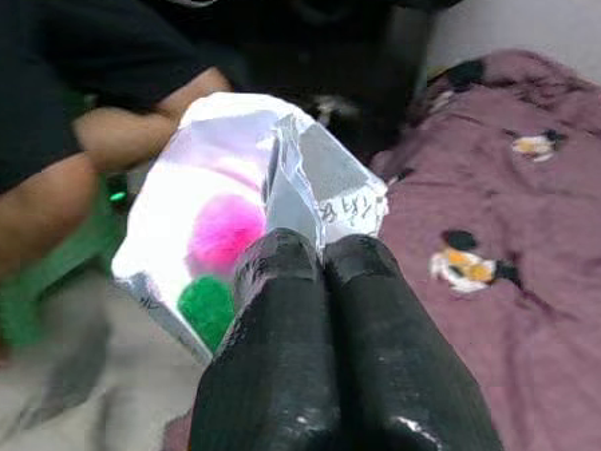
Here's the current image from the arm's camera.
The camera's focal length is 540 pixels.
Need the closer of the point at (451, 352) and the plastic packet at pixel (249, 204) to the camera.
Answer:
the point at (451, 352)
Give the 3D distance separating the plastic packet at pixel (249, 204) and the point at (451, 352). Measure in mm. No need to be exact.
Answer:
75 mm
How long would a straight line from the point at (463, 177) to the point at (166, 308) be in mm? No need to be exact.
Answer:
835 mm
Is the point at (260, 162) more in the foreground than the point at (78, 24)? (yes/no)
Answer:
yes
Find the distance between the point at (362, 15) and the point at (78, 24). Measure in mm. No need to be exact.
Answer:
487 mm
